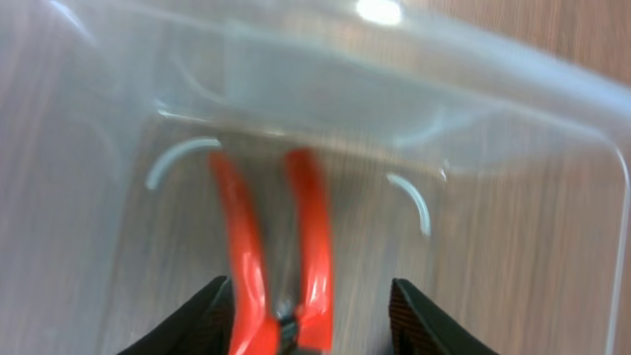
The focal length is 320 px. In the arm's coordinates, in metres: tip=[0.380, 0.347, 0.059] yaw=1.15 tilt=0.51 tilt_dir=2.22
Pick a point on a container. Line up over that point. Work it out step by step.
Container: pixel (424, 103)
Going straight down, the gripper lands at: (277, 247)
Error right in the picture ≈ 0.085 m
Error up in the picture ≈ 0.077 m
Picture right, in the arm's axes = (cos(yaw), sin(yaw)) = (cos(1.15), sin(1.15)) = (0.408, 0.913)
Picture up, in the arm's axes = (-sin(yaw), cos(yaw)) = (-0.913, 0.408)
Move = error right · picture right + error up · picture up = 0.085 · (0.408, 0.913) + 0.077 · (-0.913, 0.408) = (-0.036, 0.109) m
New position = tip + move = (0.380, 0.347) + (-0.036, 0.109) = (0.344, 0.456) m
Length of the move = √((-0.036)² + 0.109²) = 0.115 m
Lined up before moving (within 0.02 m)? 0.115 ≥ 0.02, so no
